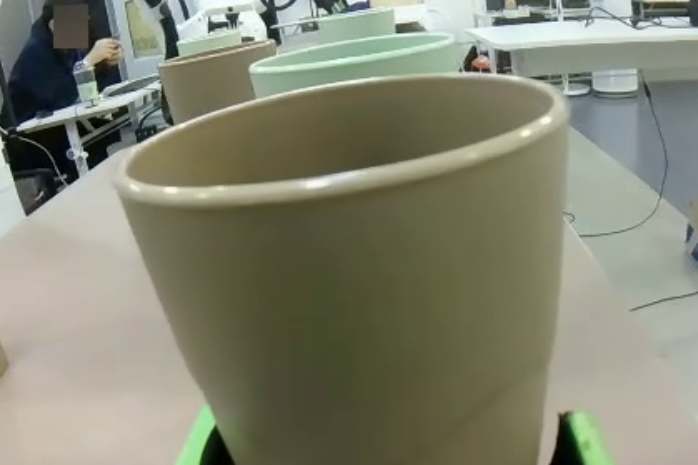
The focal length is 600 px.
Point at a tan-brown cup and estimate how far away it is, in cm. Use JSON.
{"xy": [350, 242], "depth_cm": 7.8}
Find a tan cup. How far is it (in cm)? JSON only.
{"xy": [210, 82], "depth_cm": 38.0}
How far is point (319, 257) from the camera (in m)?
0.079
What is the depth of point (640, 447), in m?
0.218
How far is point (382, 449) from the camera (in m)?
0.095
